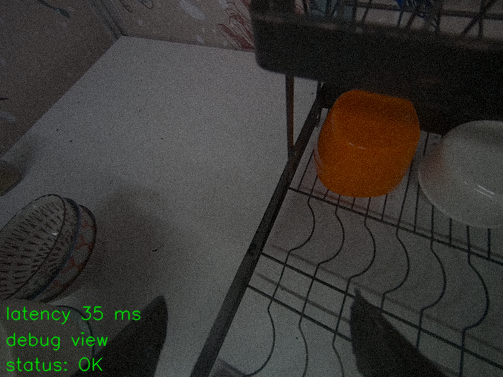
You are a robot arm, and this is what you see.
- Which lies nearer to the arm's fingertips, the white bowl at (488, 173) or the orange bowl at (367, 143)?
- The orange bowl
